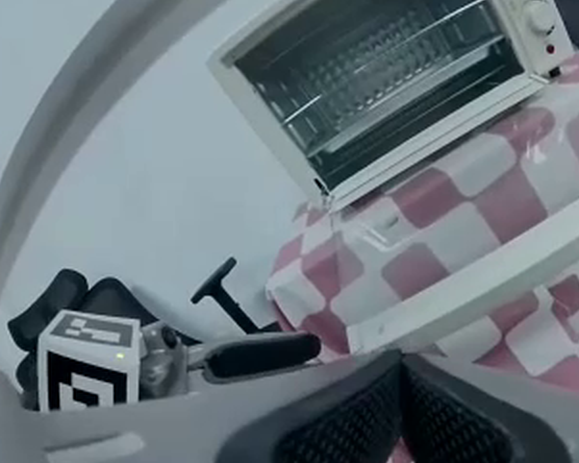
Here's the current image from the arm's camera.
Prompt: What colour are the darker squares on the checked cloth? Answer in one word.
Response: Pink

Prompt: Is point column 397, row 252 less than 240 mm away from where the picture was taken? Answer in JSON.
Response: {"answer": false}

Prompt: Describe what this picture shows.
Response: A tilted view from a gripper with dark textured fingers shows a white toaster oven on a checked covering, with a cube bearing black-and-white markers and some black and grey equipment at the lower left.

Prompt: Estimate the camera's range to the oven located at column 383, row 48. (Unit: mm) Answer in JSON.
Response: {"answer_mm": 480}

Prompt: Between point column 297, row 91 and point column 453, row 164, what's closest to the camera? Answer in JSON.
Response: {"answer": "point column 453, row 164"}

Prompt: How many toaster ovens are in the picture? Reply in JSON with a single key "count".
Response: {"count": 1}

